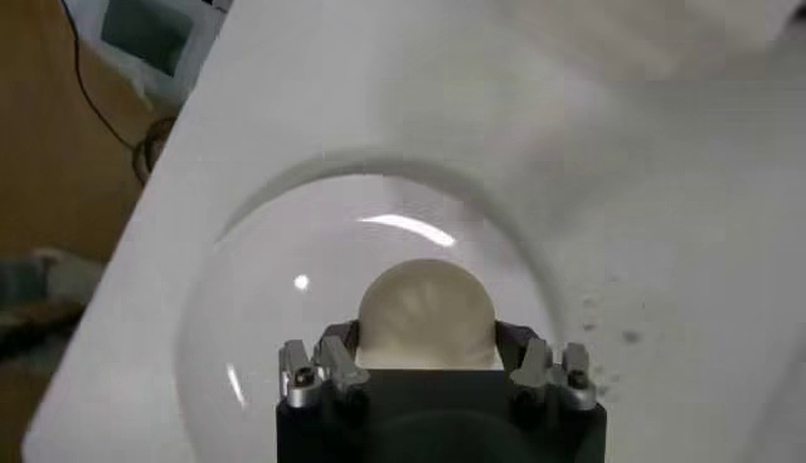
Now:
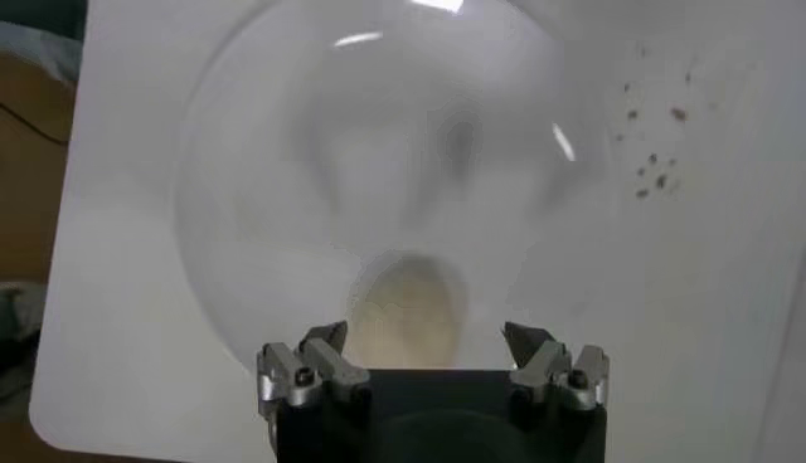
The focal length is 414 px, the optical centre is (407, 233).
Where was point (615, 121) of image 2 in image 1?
[571, 328]
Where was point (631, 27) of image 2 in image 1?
[604, 252]
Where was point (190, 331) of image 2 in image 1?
[168, 408]
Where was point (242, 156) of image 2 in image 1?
[248, 285]
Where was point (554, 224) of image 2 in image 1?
hidden
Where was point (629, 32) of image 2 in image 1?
[601, 256]
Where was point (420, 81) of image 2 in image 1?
[408, 258]
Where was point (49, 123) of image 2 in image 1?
[124, 126]
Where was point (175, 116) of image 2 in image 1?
[206, 236]
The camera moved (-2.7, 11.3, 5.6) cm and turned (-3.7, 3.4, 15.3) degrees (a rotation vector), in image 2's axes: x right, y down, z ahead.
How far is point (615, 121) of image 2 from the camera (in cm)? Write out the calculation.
In image 1: (571, 328)
Lens distortion: small
With the camera's turn undone = (571, 328) rotated by (3.7, -3.4, -15.3) degrees = (557, 257)
Disparity in y = 257 − 121 = 136 px
Pixels from centre = 257 − 233 = 24 px
Depth = (focal length × move down − pixels from centre × move ahead) ÷ disparity = (414 × 11.3 − 24 × 5.6) ÷ 136 = (4678.2 − 134.4) ÷ 136 = 4543.8 ÷ 136 = 33.4 cm
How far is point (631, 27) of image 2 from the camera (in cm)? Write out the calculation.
In image 1: (604, 252)
Lens distortion: small
With the camera's turn undone = (604, 252) rotated by (3.7, -3.4, -15.3) degrees = (570, 177)
Disparity in y = 177 − 27 = 150 px
Pixels from centre = 177 − 233 = -56 px
Depth = (focal length × move down − pixels from centre × move ahead) ÷ disparity = (414 × 11.3 − (-56) × 5.6) ÷ 150 = (4678.2 − (-313.6)) ÷ 150 = 4991.8 ÷ 150 = 33.3 cm
